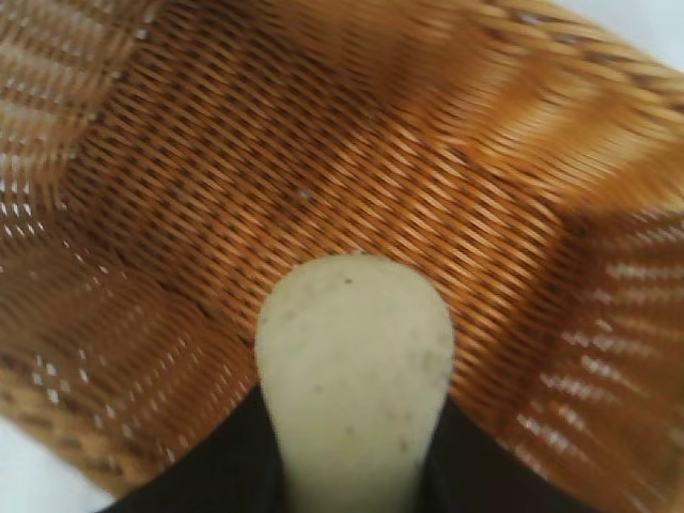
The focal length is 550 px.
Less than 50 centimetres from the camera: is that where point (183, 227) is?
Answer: yes
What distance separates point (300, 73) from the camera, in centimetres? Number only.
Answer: 24.8
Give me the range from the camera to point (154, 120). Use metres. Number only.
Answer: 0.250
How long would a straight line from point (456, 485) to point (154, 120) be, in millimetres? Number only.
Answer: 225
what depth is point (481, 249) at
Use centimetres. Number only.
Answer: 24.4
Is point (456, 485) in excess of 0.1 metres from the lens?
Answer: no
